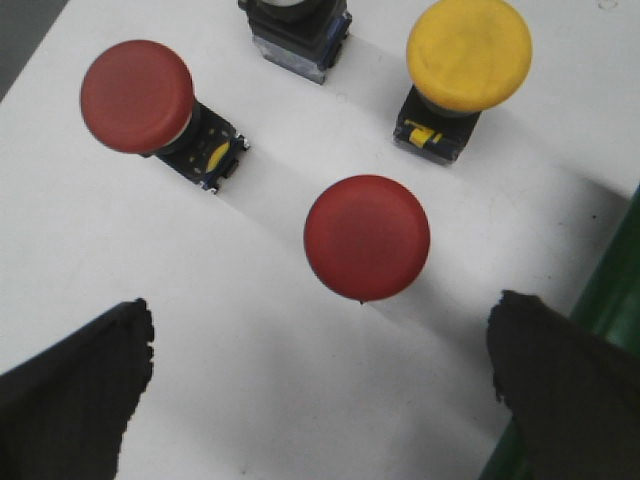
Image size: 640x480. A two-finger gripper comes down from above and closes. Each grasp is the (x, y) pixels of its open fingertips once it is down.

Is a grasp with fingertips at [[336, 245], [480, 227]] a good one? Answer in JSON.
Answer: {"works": false, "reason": "finger_hits_object"}

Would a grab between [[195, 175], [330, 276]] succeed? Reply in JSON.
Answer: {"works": false, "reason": "finger_hits_object"}

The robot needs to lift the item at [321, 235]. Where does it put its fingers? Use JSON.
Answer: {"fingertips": [[284, 251], [451, 237]]}

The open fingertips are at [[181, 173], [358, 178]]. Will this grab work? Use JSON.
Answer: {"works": false, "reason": "finger_hits_object"}

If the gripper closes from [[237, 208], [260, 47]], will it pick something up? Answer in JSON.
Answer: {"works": false, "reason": "slips"}

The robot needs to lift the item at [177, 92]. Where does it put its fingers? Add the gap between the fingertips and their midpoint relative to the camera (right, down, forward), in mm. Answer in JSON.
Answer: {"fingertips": [[117, 185], [221, 64]], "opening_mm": 62, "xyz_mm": [-59, -36, 191]}

